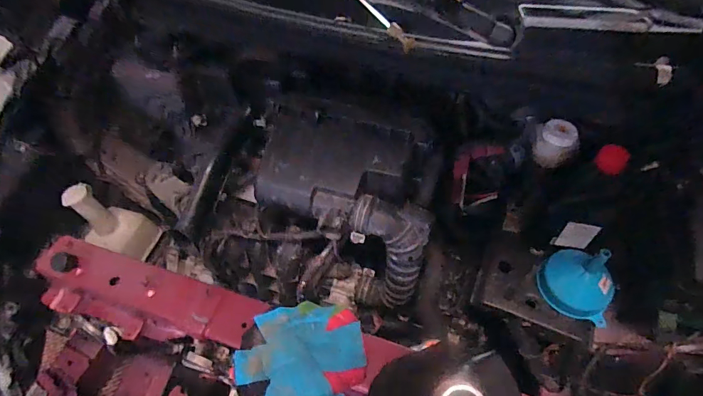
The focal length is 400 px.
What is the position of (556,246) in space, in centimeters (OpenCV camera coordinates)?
(37.1, 8.7, 72.1)

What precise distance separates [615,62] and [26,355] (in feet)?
3.510

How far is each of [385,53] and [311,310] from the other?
50.1 cm

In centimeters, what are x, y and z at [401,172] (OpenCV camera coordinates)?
(7.5, -3.9, 59.4)

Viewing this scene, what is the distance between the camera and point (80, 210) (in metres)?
0.790

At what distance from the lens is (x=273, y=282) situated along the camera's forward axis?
0.734 meters

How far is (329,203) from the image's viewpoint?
0.604m

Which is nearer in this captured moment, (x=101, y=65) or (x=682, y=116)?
(x=682, y=116)

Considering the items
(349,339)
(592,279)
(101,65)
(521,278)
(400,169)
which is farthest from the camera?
(101,65)

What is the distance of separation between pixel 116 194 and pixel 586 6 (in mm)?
1067

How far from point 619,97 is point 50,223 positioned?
1039mm

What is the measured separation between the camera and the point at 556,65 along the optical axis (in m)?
0.699

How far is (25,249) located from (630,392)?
3.484ft

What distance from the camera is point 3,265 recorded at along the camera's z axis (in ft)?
2.174

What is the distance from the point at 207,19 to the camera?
95.3cm

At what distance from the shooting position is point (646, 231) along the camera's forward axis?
2.137 feet

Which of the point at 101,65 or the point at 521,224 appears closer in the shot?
the point at 521,224

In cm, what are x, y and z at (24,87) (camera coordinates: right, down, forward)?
(-65.9, -22.3, 80.1)

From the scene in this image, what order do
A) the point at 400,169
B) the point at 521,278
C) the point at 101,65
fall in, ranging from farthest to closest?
the point at 101,65
the point at 521,278
the point at 400,169

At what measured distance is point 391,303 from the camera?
0.731 meters

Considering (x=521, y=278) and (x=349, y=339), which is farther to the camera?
(x=521, y=278)

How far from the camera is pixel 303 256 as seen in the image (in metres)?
0.707

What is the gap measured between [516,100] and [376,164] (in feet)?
1.129
